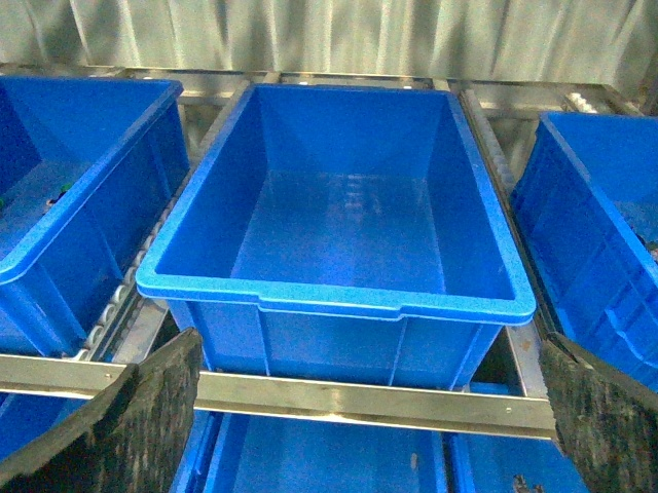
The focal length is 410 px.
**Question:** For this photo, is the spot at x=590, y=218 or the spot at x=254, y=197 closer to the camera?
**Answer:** spot at x=590, y=218

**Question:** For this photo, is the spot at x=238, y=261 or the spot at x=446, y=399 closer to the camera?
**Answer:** spot at x=446, y=399

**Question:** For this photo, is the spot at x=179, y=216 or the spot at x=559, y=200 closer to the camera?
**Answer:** spot at x=179, y=216

